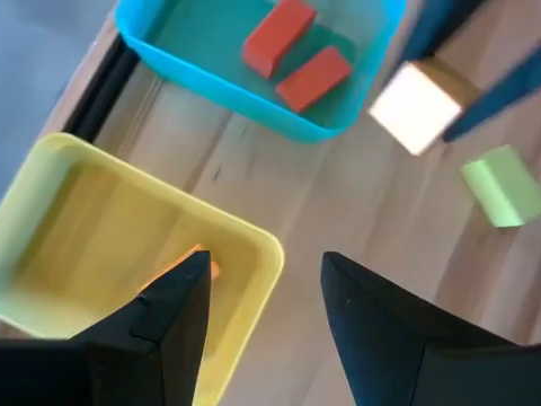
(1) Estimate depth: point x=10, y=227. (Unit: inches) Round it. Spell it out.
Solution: nine inches
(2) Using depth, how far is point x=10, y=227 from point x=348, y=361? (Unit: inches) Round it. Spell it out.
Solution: ten inches
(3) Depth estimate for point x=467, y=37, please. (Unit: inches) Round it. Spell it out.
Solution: fourteen inches
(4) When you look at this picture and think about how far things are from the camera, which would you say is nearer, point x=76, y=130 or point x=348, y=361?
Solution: point x=348, y=361
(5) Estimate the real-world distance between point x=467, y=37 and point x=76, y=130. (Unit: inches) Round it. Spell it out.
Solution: fourteen inches
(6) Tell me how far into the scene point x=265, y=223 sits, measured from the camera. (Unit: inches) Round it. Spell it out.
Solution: twelve inches
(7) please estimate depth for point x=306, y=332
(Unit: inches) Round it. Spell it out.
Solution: twelve inches
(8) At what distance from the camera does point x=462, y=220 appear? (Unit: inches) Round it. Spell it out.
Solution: thirteen inches
